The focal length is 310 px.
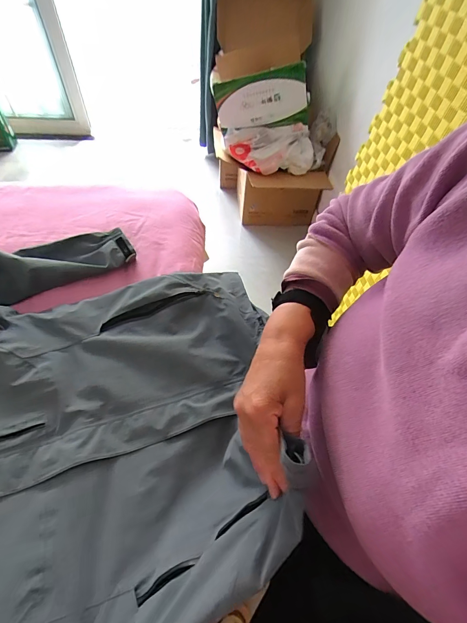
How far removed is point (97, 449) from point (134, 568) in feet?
0.511

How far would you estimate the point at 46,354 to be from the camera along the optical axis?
53.2cm

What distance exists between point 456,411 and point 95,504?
44.1 cm

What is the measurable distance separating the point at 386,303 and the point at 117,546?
42.6 cm

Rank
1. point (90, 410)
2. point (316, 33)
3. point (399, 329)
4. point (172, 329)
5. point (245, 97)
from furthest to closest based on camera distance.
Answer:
point (316, 33) → point (245, 97) → point (172, 329) → point (90, 410) → point (399, 329)

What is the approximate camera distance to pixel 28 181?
2.017 meters

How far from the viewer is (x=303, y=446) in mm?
284

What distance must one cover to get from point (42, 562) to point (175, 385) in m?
0.263

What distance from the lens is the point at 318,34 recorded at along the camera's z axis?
4.870 feet

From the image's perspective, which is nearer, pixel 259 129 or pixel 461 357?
pixel 461 357

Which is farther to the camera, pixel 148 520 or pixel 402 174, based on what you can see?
pixel 148 520

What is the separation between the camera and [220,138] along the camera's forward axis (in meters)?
1.424

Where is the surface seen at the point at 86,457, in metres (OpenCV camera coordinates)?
(-0.209, 0.207, 0.445)

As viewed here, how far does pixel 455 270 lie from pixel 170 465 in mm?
417

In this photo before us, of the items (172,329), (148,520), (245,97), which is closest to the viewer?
(148,520)

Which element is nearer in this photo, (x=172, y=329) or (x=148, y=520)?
(x=148, y=520)

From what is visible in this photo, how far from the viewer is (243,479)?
0.382 metres

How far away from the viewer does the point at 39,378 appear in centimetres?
50.5

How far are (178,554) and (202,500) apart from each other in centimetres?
6.3

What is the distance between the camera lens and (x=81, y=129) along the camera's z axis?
195.4 centimetres

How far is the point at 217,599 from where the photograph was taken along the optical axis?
27.4 centimetres

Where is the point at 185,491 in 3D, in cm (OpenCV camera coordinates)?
(-6.6, 24.5, 42.9)

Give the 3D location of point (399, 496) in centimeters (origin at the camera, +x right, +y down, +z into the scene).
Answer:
(11.5, 12.8, 21.7)
